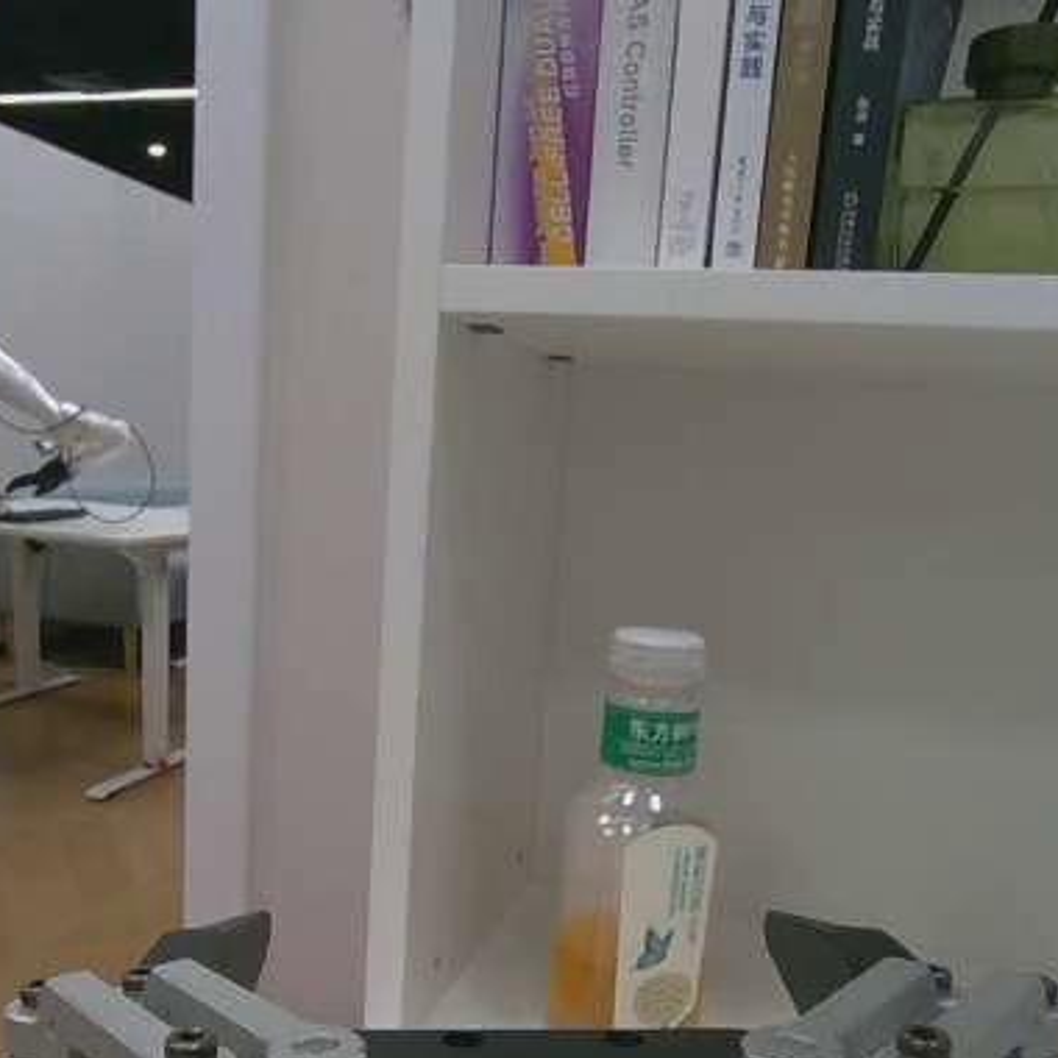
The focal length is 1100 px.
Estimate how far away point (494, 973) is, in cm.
58.0
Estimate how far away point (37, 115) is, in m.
5.508
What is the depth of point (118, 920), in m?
2.282
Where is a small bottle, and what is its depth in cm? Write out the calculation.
Position in the image: (636, 892)
Opposite edges: (566, 823), (710, 836)
Size in pixels = sqrt((710 - 566)**2 + (836 - 823)**2) = 145 px
Physical size ~ 6.1 cm
Depth = focal length * physical size / size in pixels = 1100 * 6.1 / 145 = 46.3 cm
